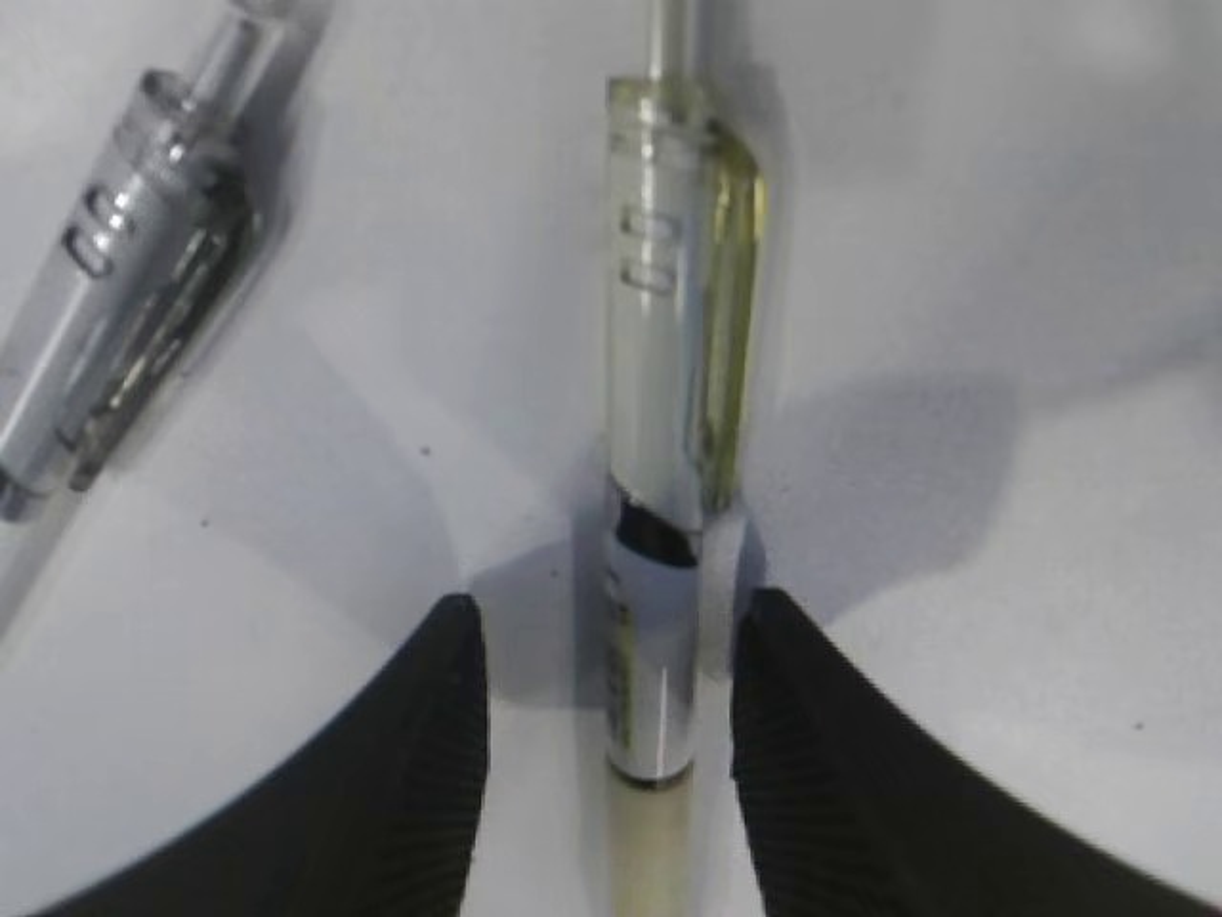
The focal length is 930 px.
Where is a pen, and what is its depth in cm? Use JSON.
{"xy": [684, 182], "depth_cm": 9.1}
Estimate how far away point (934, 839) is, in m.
0.068
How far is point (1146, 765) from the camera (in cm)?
12.9
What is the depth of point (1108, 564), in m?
0.116
